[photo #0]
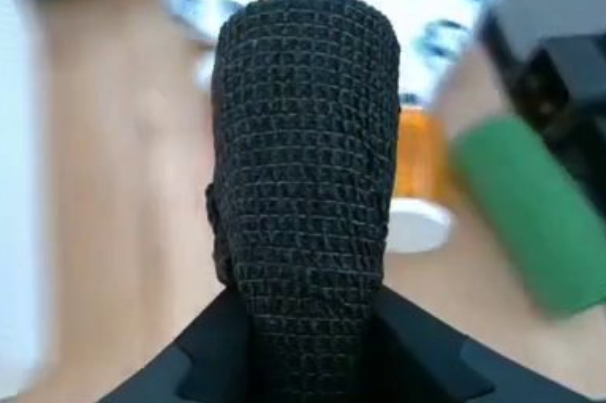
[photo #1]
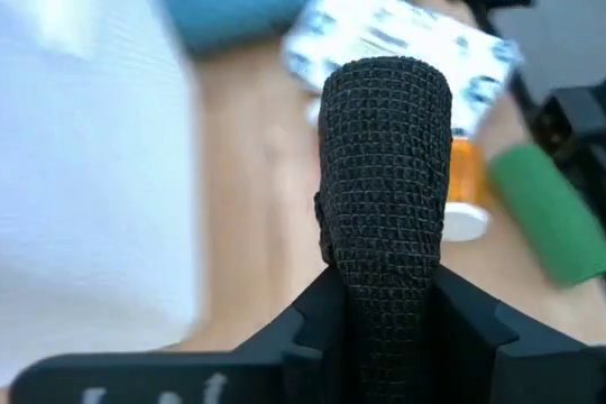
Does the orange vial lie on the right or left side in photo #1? right
